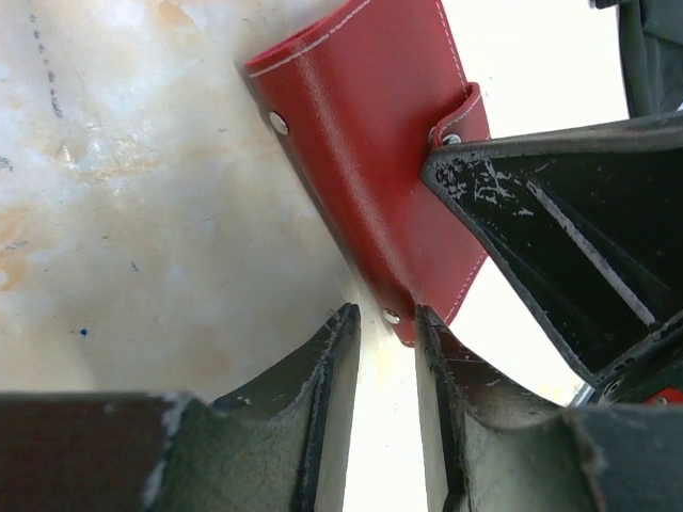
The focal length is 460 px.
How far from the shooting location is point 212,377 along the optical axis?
123 mm

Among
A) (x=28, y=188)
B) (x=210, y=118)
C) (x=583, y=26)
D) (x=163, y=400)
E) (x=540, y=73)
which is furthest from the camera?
(x=583, y=26)

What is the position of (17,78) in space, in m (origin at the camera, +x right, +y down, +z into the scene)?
(-0.060, -0.033, 0.090)

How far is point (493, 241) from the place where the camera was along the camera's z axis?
0.13 m

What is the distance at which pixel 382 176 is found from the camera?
133 mm

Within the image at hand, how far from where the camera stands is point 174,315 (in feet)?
0.38

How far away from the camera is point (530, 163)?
11.6cm

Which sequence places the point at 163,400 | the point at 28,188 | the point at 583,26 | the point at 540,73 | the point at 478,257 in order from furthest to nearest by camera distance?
the point at 583,26, the point at 540,73, the point at 478,257, the point at 28,188, the point at 163,400

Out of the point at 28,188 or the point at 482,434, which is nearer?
the point at 482,434

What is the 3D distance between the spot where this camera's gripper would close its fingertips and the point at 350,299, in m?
0.01

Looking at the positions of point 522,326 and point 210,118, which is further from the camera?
point 522,326

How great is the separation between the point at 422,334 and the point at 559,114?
190mm

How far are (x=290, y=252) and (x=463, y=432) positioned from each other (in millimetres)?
82

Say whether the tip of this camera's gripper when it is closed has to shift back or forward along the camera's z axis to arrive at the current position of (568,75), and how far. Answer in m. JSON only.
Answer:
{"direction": "forward", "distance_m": 0.104}

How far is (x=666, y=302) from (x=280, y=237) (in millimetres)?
98

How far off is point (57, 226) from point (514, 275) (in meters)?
0.11

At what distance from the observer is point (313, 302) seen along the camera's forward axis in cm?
14.3

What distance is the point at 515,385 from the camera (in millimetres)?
80

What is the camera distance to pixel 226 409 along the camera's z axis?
0.239 ft

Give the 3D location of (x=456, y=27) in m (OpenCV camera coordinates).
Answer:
(0.045, -0.090, 0.177)

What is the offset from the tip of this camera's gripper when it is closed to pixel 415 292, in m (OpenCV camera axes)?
(0.012, -0.007, 0.003)

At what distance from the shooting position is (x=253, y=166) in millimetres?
124

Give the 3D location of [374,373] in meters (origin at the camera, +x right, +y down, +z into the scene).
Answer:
(0.012, 0.042, 0.165)

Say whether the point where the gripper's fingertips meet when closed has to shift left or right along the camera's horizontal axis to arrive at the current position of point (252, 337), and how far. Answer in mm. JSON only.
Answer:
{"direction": "left", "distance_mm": 37}

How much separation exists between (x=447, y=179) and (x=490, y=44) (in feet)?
0.31

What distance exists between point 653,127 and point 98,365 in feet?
0.43

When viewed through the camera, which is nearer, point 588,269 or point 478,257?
point 588,269
